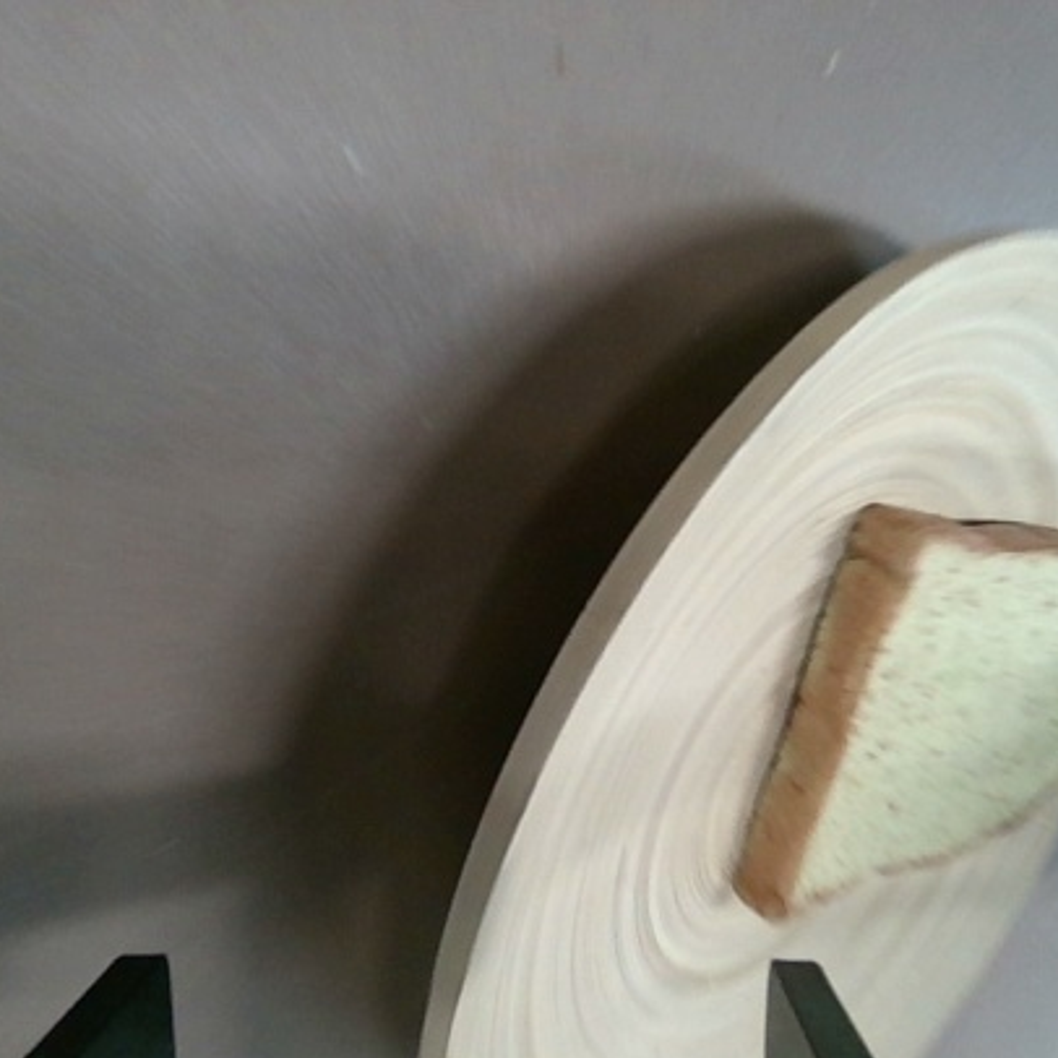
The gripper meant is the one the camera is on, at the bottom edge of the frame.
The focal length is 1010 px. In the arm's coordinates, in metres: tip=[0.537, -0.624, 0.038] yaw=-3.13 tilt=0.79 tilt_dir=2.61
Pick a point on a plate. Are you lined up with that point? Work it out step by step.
Plate: pixel (988, 379)
Spot straight below the gripper: (436, 987)
Error right in the picture ≈ 0.177 m
Error up in the picture ≈ 0.074 m
Picture right, in the arm's axes = (cos(yaw), sin(yaw)) = (cos(-3.13), sin(-3.13)) = (-1.000, -0.012)
Picture up, in the arm's axes = (-sin(yaw), cos(yaw)) = (0.012, -1.000)
Move = error right · picture right + error up · picture up = 0.177 · (-1.000, -0.012) + 0.074 · (0.012, -1.000) = (-0.176, -0.076) m
New position = tip + move = (0.537, -0.624) + (-0.176, -0.076) = (0.361, -0.700) m
Distance to move = √((-0.176)² + (-0.076)²) = 0.192 m
Lined up (within 0.02 m)? 0.192 ≥ 0.02, so no
